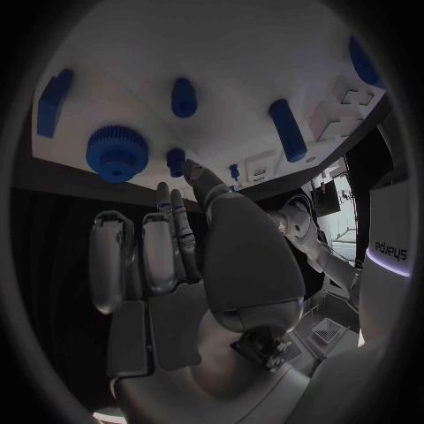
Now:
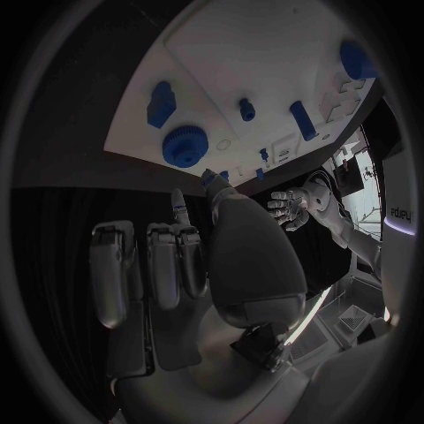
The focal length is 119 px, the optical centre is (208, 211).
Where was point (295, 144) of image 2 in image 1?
[274, 163]
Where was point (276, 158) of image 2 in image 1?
[251, 177]
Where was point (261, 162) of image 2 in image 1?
[230, 180]
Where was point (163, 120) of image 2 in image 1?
[55, 126]
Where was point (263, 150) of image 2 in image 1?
[234, 166]
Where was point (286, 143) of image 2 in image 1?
[263, 161]
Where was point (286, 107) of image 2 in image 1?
[264, 107]
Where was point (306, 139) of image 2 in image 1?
[289, 159]
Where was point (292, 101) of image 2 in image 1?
[273, 99]
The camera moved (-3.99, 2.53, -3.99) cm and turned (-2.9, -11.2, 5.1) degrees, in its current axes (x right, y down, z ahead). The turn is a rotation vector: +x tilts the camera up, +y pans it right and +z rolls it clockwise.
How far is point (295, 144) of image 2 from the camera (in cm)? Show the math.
In image 1: (274, 163)
Lens distortion: too large to triangulate
Depth ≈ 20.2 cm
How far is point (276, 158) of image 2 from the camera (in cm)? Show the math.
In image 1: (251, 177)
Lens distortion: too large to triangulate
Depth ≈ 25.2 cm
